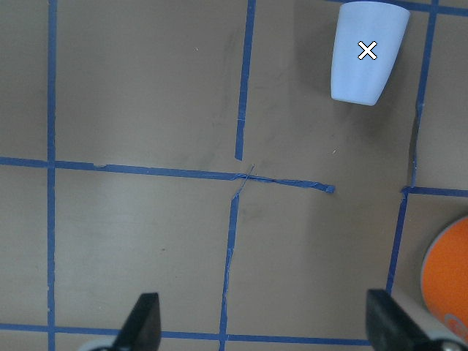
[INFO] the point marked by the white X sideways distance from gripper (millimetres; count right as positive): 132
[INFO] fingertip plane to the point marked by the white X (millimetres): 236
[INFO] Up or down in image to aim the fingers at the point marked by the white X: up
